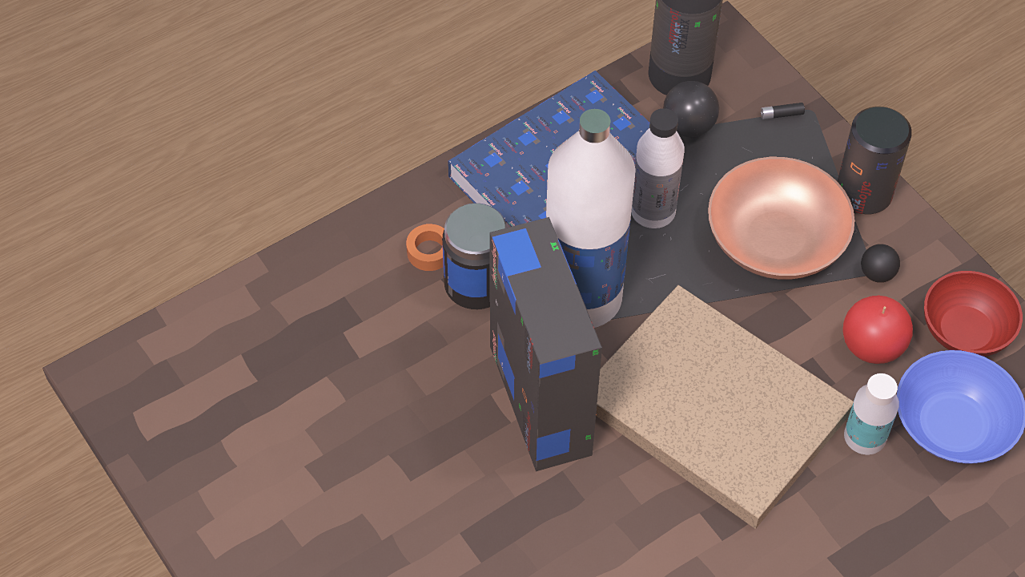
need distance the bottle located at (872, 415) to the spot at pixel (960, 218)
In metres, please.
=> 1.39m
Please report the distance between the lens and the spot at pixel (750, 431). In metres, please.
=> 1.94m
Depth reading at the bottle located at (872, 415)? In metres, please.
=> 1.89m
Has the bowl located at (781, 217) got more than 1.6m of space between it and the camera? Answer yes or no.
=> Yes
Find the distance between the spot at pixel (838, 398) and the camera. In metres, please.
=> 1.96m
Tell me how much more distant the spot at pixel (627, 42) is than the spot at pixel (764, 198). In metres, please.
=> 1.29m
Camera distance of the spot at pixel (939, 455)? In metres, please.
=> 1.91m
